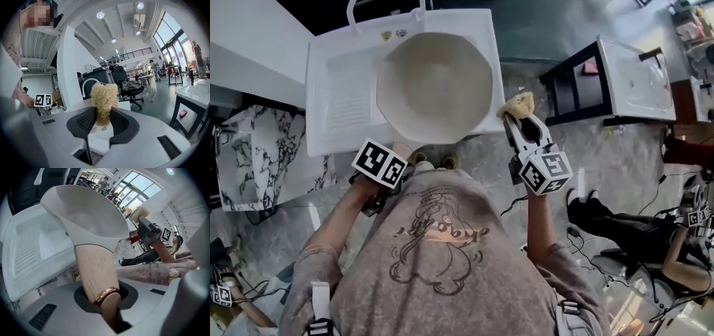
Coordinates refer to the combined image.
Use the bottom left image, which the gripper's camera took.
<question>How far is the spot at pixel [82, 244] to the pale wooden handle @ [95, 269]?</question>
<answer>3.6 centimetres</answer>
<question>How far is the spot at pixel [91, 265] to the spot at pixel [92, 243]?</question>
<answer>2.9 centimetres</answer>
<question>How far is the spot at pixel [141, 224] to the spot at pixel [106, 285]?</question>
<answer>27.8 centimetres</answer>
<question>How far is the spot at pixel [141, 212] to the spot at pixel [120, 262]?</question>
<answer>159.6 centimetres</answer>
